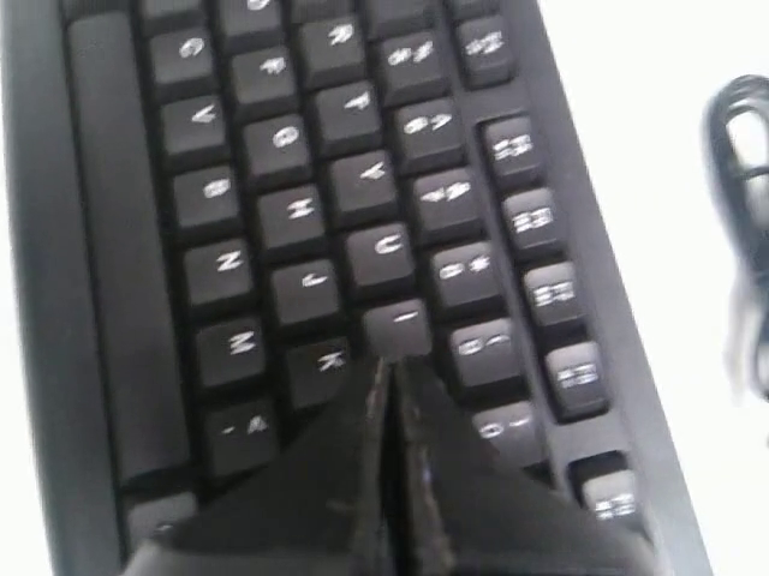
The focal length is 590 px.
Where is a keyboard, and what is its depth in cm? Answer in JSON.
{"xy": [319, 185], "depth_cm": 14.7}
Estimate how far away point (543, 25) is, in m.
0.159
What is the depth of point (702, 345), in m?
0.166
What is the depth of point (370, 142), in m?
0.150
